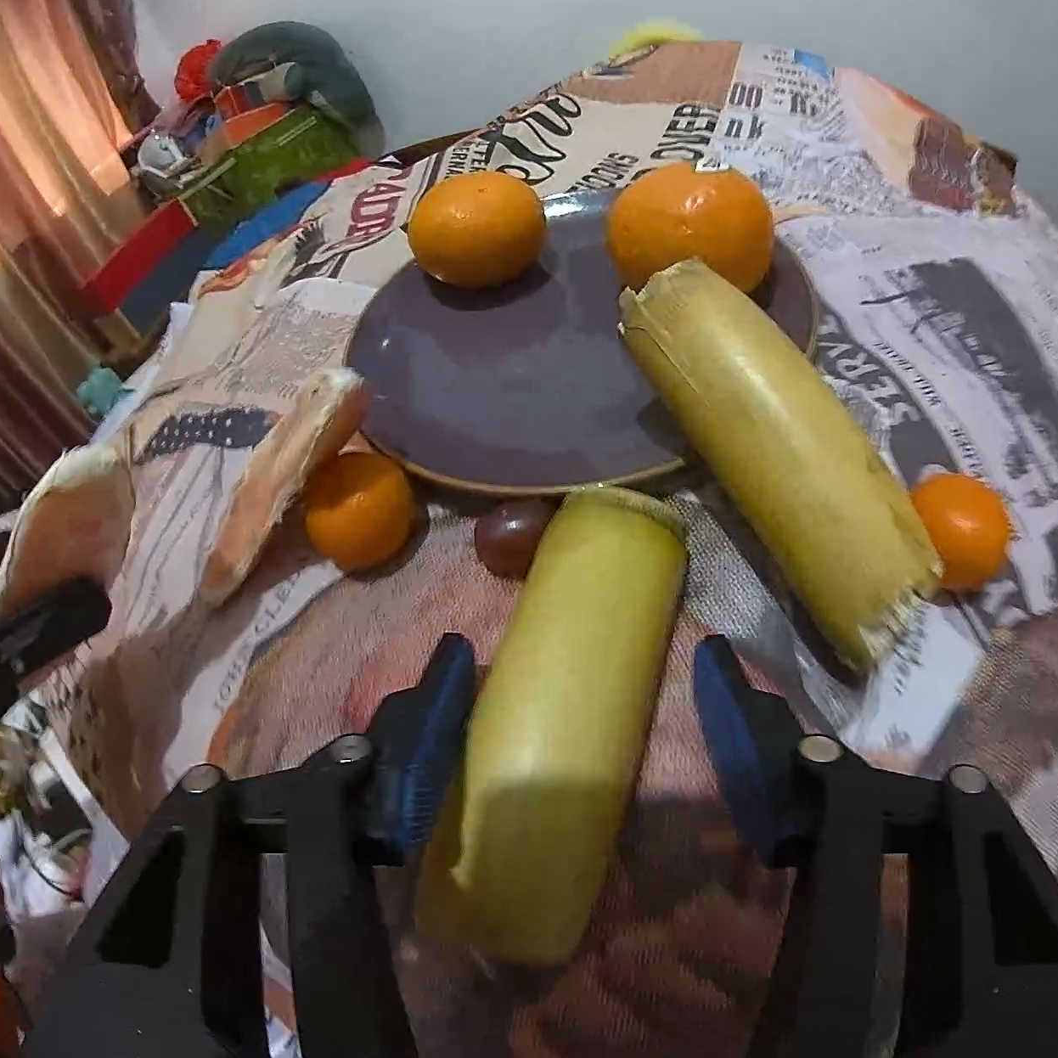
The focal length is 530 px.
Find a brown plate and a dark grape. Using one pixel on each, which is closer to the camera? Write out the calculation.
Brown plate: pixel (503, 391), depth ≈ 19.1 cm
Dark grape: pixel (511, 531), depth ≈ 14.1 cm
Depths: 14.1 < 19.1
Answer: dark grape
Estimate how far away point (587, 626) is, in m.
0.11
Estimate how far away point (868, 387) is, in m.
0.16
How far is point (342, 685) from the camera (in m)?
0.14
